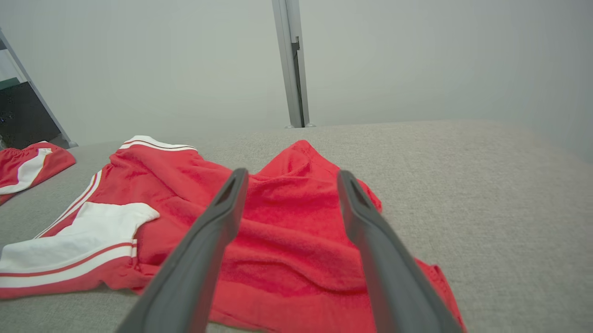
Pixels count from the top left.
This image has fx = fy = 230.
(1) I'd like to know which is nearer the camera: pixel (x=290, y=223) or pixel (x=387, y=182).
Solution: Looks like pixel (x=290, y=223).
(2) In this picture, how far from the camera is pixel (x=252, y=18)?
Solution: Looks like 59.1 cm.
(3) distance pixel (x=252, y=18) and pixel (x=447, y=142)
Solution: Around 55.3 cm, point to point.
